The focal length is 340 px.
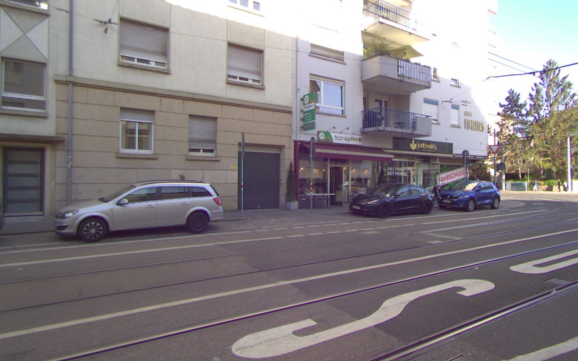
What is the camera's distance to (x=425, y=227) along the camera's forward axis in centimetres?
996

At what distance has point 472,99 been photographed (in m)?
24.6

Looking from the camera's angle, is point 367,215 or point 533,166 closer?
point 367,215

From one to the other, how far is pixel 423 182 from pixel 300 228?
17.0 meters

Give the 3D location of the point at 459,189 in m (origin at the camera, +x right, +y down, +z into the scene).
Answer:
(8.97, 0.46, 17.54)

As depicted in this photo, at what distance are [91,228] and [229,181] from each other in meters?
6.58

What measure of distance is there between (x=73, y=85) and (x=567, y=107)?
63.6 metres

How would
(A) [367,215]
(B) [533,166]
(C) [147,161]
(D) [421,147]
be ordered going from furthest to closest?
(B) [533,166] → (D) [421,147] → (A) [367,215] → (C) [147,161]

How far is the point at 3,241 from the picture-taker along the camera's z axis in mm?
8771

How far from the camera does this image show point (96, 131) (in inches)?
492

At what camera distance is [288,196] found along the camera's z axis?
16272mm

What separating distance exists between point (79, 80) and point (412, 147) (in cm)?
1770

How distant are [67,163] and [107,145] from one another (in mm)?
1334

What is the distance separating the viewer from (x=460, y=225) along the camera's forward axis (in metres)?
10.4

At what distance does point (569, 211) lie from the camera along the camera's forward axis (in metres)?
14.6

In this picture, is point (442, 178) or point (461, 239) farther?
point (442, 178)

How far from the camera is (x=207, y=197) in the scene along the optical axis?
10629 millimetres

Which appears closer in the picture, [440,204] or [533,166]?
[440,204]

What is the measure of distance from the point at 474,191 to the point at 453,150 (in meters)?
6.51

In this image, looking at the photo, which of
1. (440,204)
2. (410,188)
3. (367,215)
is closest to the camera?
(367,215)

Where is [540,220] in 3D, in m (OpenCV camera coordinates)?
(8.96, 1.36, 11.77)

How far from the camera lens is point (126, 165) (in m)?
13.0

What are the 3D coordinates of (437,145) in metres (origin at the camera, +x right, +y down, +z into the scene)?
(10.00, -2.25, 22.51)
